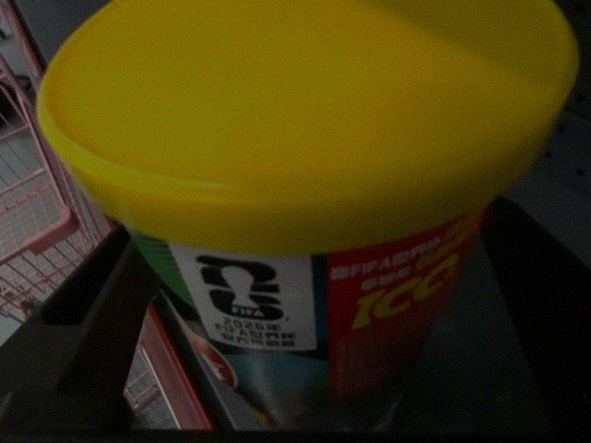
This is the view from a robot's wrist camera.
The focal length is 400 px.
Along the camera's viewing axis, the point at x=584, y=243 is 254mm out.
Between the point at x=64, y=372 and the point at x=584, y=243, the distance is 288mm.
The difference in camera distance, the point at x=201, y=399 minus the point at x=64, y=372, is 159mm.
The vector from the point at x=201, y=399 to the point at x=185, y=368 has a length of 20mm.
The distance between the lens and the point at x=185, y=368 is 233mm.
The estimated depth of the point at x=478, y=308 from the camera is 231mm.
